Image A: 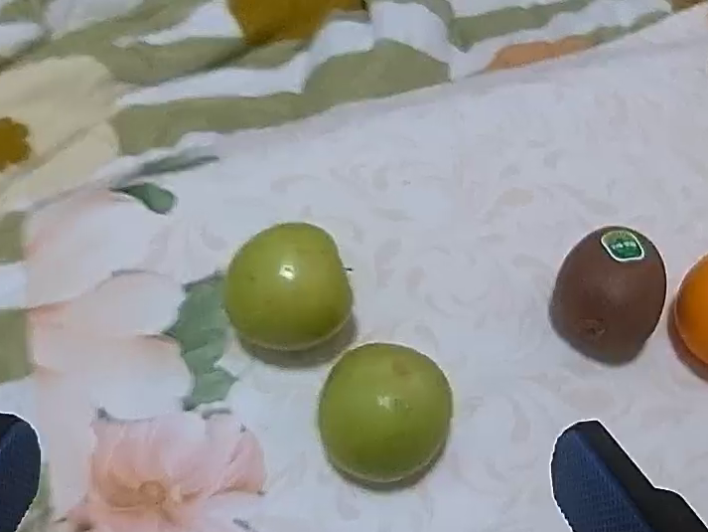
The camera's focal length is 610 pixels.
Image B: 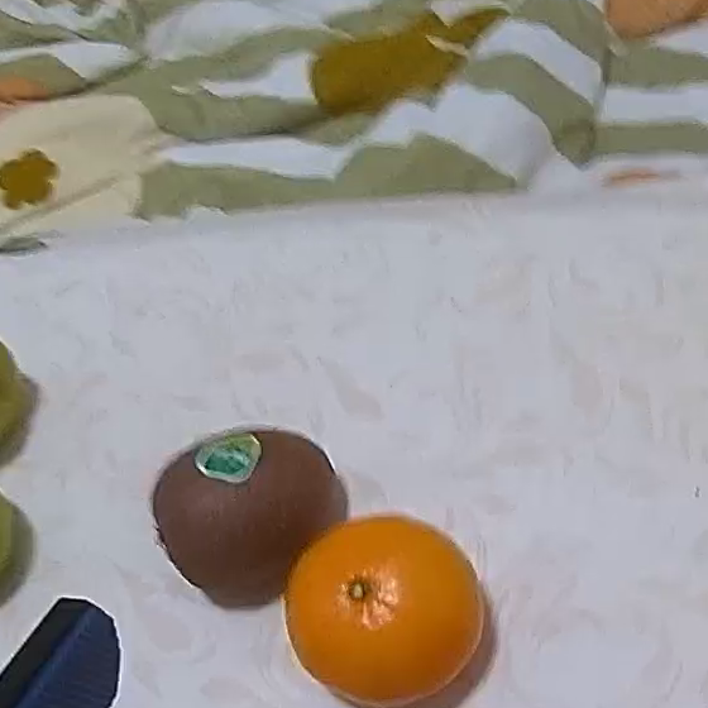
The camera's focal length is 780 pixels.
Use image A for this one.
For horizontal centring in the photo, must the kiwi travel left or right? left
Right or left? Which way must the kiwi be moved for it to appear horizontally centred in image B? right
